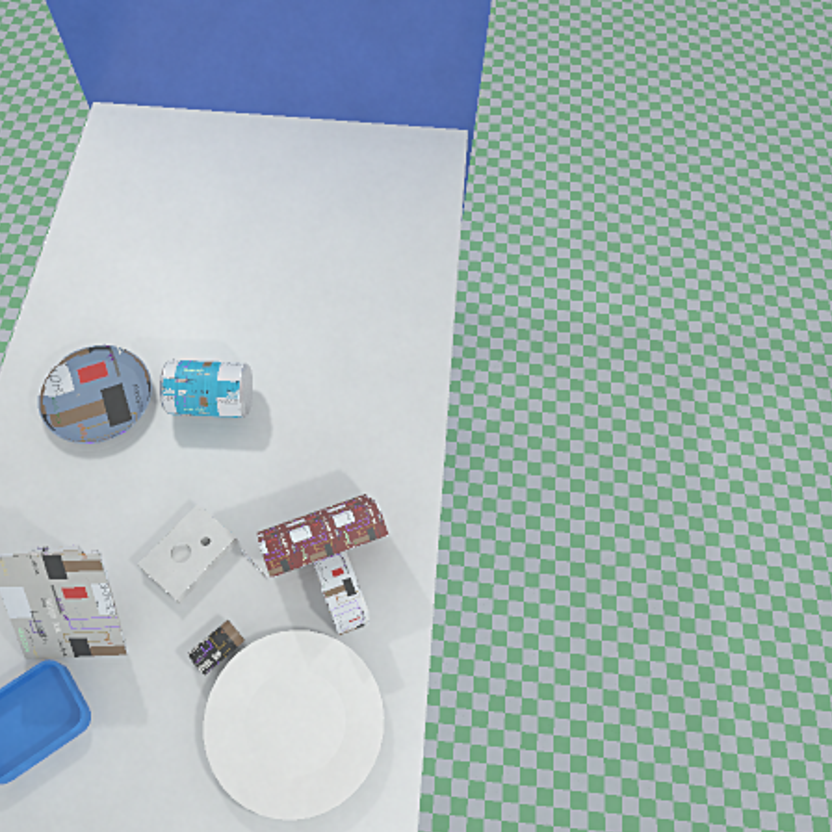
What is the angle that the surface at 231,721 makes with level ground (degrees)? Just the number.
20
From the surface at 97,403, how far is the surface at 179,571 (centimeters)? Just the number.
28
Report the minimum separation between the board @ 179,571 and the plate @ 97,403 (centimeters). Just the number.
15
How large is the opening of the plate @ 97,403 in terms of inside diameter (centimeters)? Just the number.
15
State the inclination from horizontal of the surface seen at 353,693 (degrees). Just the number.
20
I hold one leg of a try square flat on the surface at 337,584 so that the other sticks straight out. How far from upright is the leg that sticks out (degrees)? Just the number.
0
